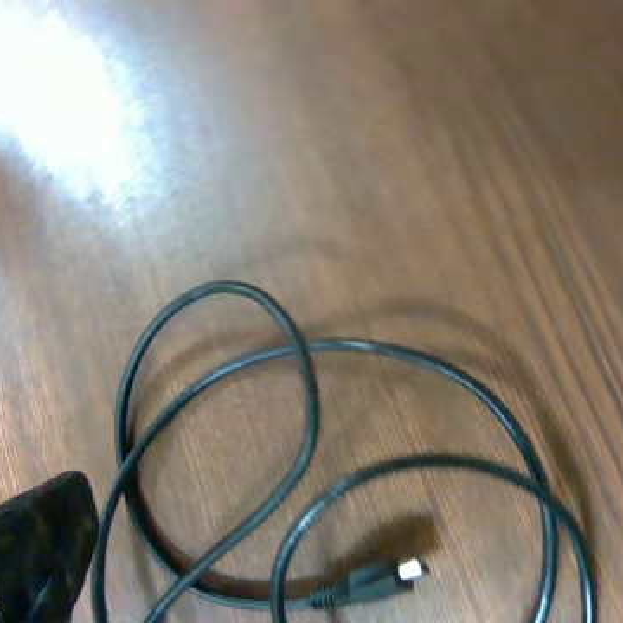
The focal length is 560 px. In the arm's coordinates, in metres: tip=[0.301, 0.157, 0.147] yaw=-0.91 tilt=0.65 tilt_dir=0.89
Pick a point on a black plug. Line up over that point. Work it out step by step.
Black plug: pixel (381, 580)
Spot straight below the gripper: (435, 459)
Error right in the image ~ -0.023 m
Error up in the image ~ -0.051 m
Image right, in the arm's axes = (cos(yaw), sin(yaw)) = (cos(-0.91), sin(-0.91)) = (0.614, -0.790)
Image up, in the arm's axes = (-sin(yaw), cos(yaw)) = (0.790, 0.614)
Move = error right * image right + error up * image up = -0.023 * (0.614, -0.790) + (-0.051) * (0.790, 0.614) = (-0.054, -0.013) m
New position = tip + move = (0.301, 0.157) + (-0.054, -0.013) = (0.247, 0.144) m
Length of the move = sqrt((-0.054)**2 + (-0.013)**2) = 0.056 m
Lined up to begin with (within 0.02 m)? 0.056 >= 0.02, so no
